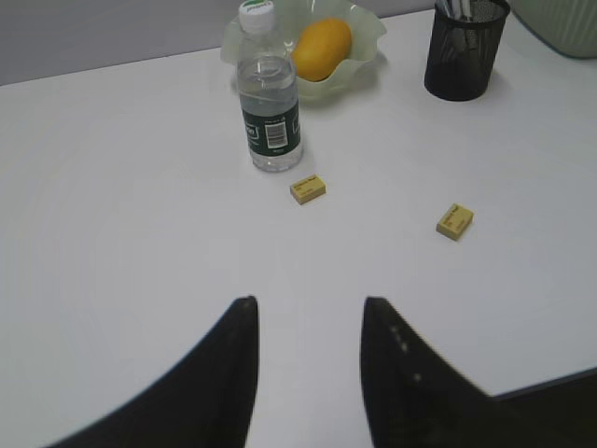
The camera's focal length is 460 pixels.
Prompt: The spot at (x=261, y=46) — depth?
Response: 16.1 inches.

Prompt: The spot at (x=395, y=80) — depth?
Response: 24.1 inches.

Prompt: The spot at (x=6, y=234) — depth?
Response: 18.3 inches.

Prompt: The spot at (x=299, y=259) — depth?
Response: 16.6 inches.

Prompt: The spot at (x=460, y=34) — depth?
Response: 20.2 inches.

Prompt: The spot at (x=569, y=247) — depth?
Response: 16.4 inches.

